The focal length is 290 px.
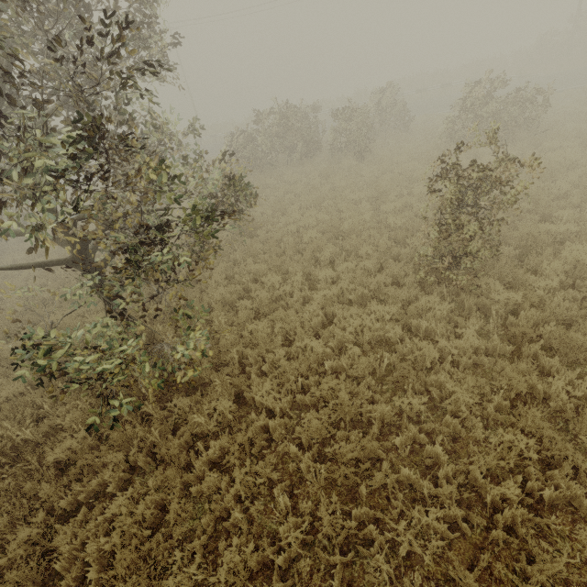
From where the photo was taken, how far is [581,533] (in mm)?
3305

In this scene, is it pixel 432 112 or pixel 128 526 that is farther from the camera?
pixel 432 112

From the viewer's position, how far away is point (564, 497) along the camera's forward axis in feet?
11.6

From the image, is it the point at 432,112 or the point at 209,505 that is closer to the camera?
the point at 209,505

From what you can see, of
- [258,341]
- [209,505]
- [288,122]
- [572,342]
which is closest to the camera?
[209,505]

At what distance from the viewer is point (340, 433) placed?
15.4 ft

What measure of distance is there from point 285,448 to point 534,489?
336cm

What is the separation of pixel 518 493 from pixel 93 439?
6.94 m

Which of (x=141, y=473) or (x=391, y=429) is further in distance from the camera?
(x=141, y=473)

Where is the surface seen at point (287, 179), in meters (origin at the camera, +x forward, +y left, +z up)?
(16.17, 0.33, 6.29)

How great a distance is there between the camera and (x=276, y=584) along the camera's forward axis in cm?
335

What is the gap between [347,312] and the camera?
676cm

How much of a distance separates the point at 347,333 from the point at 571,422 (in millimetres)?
3582

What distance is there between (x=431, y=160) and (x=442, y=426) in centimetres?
1212

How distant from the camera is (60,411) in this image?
20.7 ft

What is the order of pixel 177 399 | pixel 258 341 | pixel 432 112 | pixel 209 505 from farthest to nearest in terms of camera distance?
pixel 432 112 → pixel 258 341 → pixel 177 399 → pixel 209 505

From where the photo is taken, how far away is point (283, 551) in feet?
12.6

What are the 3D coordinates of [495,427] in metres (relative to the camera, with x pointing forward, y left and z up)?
(4.46, -3.08, -2.04)

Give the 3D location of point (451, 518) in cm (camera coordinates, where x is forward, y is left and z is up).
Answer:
(365, -197, -280)

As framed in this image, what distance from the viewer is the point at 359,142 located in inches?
619

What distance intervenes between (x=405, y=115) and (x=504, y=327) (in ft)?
57.3
